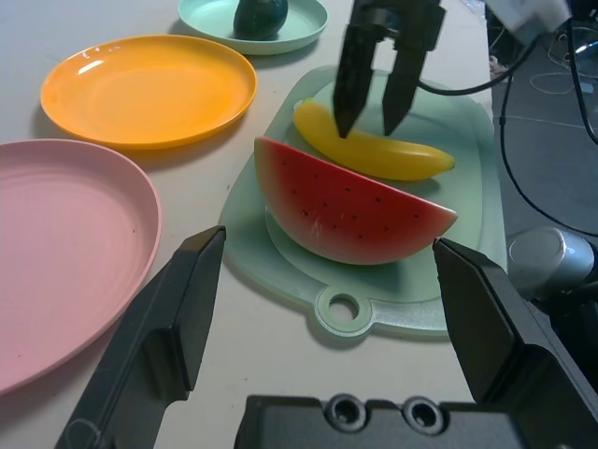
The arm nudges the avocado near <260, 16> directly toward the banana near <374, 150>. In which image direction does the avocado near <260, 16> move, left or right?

right

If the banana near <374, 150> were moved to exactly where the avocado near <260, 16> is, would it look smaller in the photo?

yes

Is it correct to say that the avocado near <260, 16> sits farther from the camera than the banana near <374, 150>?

yes

